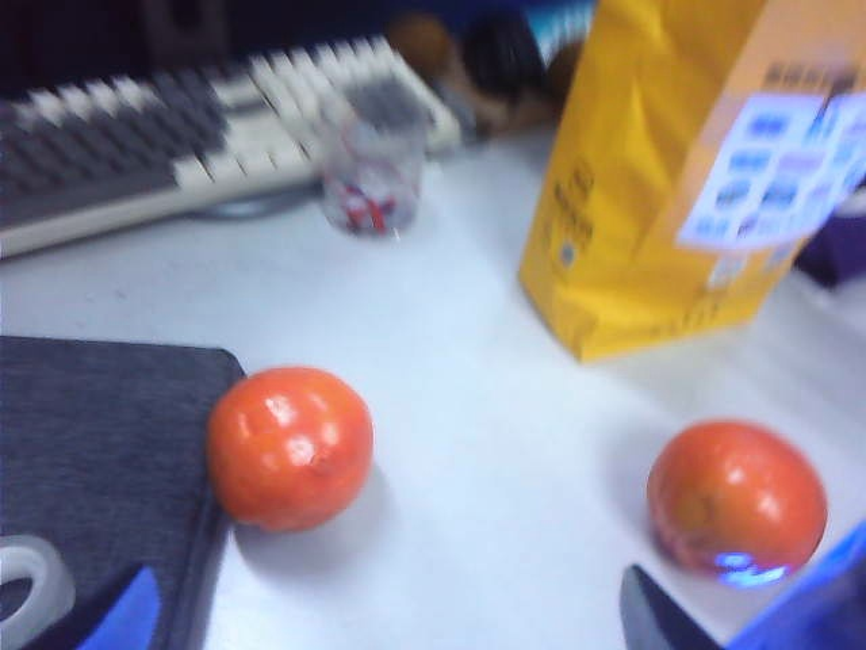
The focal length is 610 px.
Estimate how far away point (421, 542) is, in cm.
30.9
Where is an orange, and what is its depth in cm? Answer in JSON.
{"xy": [738, 500], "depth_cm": 26.6}
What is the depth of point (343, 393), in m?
0.286
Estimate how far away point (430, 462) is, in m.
0.342
